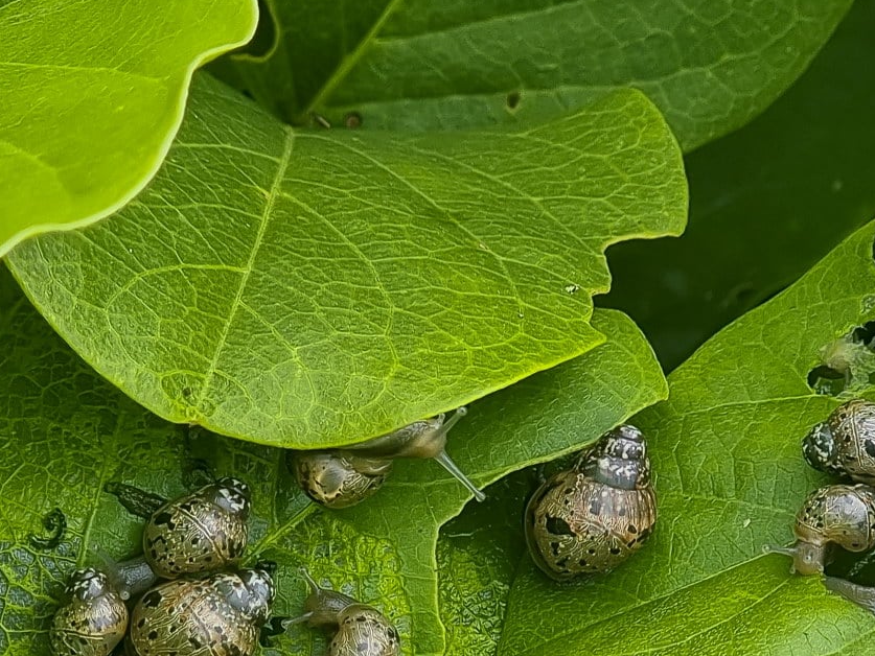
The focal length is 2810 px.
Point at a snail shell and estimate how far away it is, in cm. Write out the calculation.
Pixel: (592, 507)
Endpoints: (544, 569), (644, 438)
Size in the image = sqrt((644 - 544)^2 + (569 - 438)^2) = 165 px
True size ≈ 1.7 cm
Distance from the camera = focal length * true size / size in the image = 2810 * 1.7 / 165 = 29.0 cm
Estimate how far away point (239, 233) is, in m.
0.270
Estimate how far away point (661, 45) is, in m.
0.312
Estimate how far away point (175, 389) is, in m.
0.259
